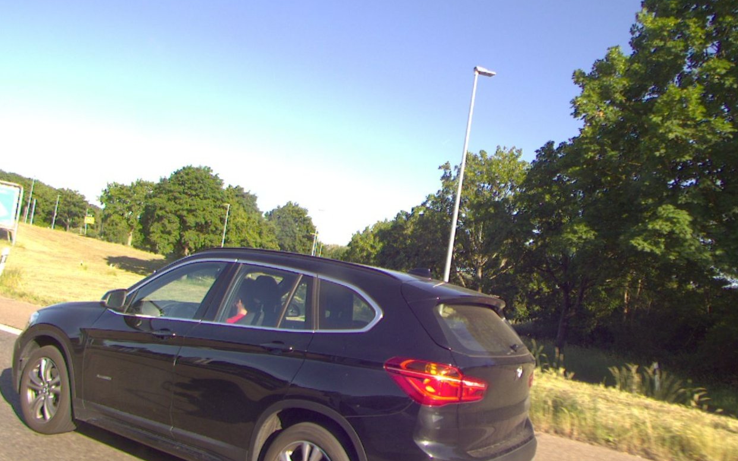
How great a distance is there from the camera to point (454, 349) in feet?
9.73

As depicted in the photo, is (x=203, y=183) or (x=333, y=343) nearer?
(x=333, y=343)

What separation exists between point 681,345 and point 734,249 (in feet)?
75.4

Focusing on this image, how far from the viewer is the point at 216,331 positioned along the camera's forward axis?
407 cm

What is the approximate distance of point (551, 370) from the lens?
2.74 meters

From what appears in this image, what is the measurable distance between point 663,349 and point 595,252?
15.9m

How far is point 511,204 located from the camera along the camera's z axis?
31559mm

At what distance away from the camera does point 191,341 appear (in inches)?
150

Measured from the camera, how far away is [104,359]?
4.56 meters

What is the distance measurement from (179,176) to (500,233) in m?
52.6

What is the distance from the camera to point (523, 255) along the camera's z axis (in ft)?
102

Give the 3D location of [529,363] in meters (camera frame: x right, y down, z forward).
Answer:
(0.78, 0.62, 2.76)

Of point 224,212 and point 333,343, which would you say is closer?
point 333,343

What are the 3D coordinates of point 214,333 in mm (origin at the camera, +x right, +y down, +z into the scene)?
(-993, 643, 3797)

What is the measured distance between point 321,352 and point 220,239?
72281mm

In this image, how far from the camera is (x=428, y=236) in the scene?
1604 inches

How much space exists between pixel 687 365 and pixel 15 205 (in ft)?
275

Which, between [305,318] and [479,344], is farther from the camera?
[305,318]

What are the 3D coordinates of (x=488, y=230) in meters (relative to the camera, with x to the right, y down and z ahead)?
(6.86, 0.01, 33.29)

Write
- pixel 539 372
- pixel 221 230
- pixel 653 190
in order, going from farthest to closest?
pixel 221 230, pixel 653 190, pixel 539 372

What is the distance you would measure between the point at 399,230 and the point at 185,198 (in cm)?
3081

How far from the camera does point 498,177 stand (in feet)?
130

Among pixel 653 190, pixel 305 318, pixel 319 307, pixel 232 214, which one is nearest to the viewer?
pixel 305 318
